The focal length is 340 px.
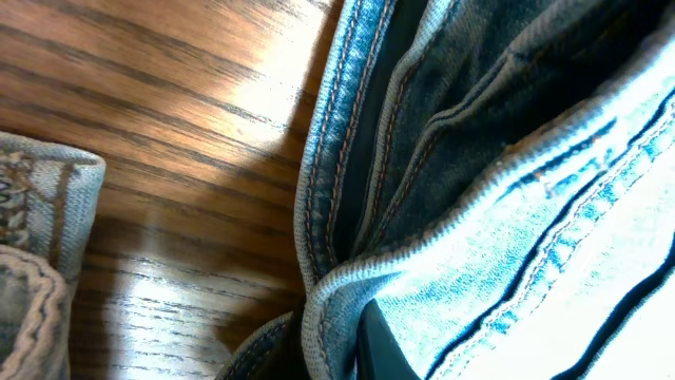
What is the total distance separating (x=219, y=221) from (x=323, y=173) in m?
0.030

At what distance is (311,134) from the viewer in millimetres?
86

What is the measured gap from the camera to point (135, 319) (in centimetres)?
9.2

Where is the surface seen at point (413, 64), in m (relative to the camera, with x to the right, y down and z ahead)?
(0.019, -0.031, 0.085)

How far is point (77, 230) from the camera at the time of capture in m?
0.071

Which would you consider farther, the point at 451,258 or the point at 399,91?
the point at 451,258

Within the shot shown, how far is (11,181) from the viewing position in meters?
0.063

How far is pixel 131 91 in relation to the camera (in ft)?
0.240

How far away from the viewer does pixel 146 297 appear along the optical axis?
0.091 m

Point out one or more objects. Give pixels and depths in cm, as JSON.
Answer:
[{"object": "waistband", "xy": [348, 158], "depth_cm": 9.0}]

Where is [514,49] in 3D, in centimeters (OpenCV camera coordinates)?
(4.4, -3.6, 8.6)

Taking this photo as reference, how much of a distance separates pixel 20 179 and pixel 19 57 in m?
0.024

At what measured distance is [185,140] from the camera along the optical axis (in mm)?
80

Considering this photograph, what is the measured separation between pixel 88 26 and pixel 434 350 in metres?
0.139

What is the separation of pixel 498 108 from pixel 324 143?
4.7 centimetres

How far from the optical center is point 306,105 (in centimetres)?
8.4

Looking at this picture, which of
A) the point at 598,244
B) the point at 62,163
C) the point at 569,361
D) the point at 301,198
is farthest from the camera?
the point at 569,361

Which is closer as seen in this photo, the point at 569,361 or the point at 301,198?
the point at 301,198
